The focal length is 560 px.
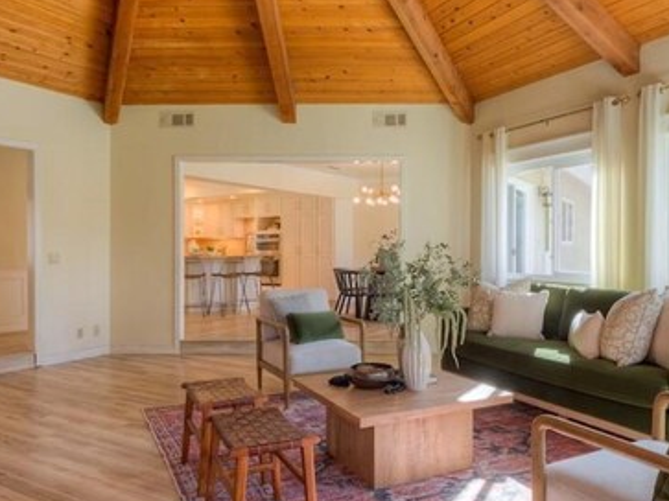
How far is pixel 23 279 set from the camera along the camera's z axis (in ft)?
26.1

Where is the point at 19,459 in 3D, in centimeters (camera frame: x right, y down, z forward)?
(-184, 123, 336)

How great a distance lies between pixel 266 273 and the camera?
1171 cm

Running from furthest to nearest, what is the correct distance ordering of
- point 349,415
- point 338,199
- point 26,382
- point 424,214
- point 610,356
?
point 338,199 → point 424,214 → point 26,382 → point 610,356 → point 349,415

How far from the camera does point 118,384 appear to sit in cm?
522

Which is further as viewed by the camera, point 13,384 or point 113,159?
point 113,159

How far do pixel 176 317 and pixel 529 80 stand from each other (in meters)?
4.69

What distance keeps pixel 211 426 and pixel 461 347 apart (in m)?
2.58

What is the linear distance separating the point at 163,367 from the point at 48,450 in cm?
242

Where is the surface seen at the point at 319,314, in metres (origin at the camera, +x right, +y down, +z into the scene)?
(-0.11, 0.53, 4.67)

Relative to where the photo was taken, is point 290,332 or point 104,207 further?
point 104,207

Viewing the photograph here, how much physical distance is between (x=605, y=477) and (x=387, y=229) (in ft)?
33.0

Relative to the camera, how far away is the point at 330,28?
18.8 ft

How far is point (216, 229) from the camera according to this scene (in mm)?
13260

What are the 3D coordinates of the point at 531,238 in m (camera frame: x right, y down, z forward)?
(2.31, -0.14, 6.44)

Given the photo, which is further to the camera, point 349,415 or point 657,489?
point 349,415

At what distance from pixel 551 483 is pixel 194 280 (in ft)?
28.7

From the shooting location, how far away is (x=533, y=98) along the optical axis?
5688mm

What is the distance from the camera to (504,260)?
6.08 meters

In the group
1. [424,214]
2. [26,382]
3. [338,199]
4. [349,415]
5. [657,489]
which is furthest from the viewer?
[338,199]

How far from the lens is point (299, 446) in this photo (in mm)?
2326

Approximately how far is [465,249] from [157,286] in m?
3.63

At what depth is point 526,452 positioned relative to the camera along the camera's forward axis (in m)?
3.32
